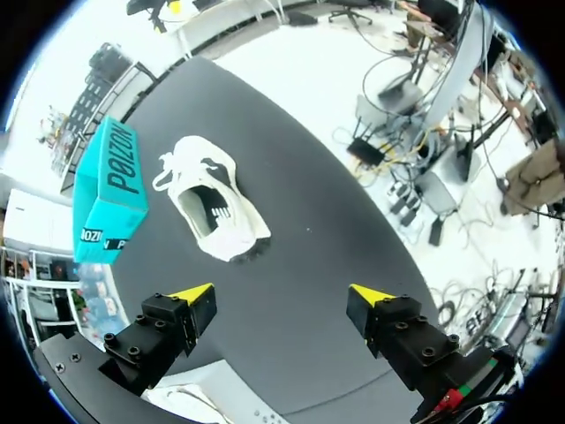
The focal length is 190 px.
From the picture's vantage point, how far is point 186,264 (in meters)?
0.33

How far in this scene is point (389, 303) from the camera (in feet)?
0.21

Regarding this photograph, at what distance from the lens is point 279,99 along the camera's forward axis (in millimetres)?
1290

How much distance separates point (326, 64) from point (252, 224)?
1.81 meters

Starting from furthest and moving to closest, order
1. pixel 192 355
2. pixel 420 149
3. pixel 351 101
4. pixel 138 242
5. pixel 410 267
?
pixel 351 101 → pixel 420 149 → pixel 138 242 → pixel 192 355 → pixel 410 267

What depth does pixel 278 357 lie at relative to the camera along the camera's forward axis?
0.26 metres

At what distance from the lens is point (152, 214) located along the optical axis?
383 mm

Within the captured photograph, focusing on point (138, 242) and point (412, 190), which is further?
point (412, 190)

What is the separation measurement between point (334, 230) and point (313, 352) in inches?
8.35

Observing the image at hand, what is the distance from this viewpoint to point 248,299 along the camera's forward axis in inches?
11.58

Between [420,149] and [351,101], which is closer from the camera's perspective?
[420,149]

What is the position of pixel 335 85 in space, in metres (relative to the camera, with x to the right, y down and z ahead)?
(0.434, -1.081, 1.208)

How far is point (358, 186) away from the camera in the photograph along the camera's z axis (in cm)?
28.9

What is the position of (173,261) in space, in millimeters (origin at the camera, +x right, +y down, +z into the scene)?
(-235, 94, 343)

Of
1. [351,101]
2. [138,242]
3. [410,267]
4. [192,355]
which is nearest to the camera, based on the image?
[410,267]

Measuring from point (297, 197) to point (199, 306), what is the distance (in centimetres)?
24.9

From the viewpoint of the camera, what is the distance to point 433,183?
680 mm

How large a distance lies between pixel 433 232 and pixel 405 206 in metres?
0.32

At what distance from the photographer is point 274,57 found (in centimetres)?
143.1

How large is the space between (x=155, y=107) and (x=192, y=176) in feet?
1.88

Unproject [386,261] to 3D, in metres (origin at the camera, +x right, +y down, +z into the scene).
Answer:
(0.164, 0.071, 0.258)

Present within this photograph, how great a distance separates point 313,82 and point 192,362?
1816 millimetres

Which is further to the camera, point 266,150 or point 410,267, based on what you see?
point 266,150
